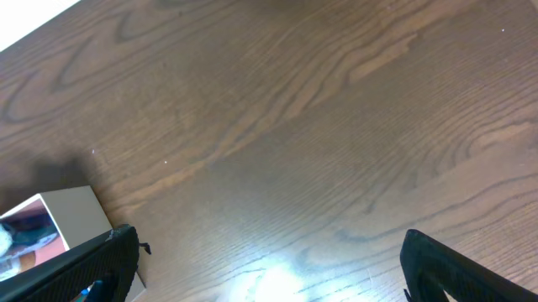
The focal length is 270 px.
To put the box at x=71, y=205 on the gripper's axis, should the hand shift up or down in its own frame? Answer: down
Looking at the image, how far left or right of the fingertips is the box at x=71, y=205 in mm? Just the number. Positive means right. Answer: -278
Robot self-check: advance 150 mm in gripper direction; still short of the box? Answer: yes
